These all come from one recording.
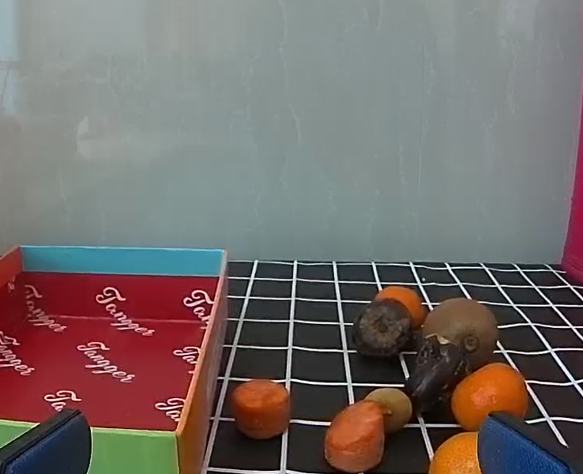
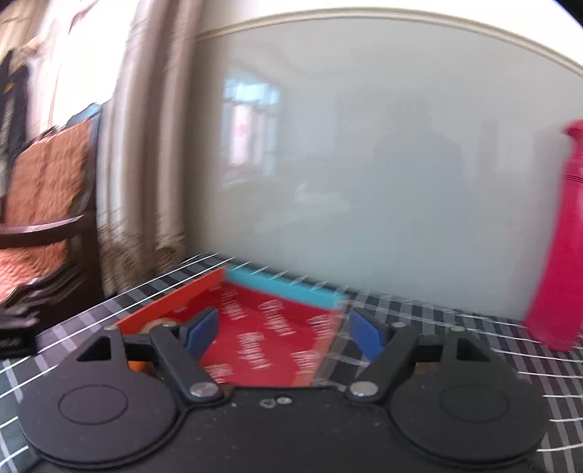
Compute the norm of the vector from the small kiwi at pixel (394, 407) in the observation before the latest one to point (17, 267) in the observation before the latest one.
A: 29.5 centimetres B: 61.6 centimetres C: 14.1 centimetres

A: 29.5 centimetres

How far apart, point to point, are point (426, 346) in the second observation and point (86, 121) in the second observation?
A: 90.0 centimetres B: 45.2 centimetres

A: 90.0 centimetres

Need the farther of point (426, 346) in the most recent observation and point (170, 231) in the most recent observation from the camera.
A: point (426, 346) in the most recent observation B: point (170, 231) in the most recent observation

B: point (170, 231) in the most recent observation

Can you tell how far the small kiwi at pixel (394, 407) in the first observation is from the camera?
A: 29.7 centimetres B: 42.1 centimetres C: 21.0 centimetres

A: 29.7 centimetres

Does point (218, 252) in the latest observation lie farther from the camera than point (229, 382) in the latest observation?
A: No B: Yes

B: Yes

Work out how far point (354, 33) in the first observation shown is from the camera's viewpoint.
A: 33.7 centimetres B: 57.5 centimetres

B: 57.5 centimetres

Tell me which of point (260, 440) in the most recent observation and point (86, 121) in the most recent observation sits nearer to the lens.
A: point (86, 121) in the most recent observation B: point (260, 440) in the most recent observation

B: point (260, 440) in the most recent observation

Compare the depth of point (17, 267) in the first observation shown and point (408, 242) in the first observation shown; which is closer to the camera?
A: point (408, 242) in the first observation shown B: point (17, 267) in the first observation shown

B: point (17, 267) in the first observation shown

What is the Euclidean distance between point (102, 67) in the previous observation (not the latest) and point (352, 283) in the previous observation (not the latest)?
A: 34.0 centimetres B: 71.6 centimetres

A: 34.0 centimetres

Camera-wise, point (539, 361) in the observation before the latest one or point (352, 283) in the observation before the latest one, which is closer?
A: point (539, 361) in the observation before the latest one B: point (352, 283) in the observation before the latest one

A: point (539, 361) in the observation before the latest one

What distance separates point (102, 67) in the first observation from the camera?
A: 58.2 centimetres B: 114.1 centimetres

A: 58.2 centimetres

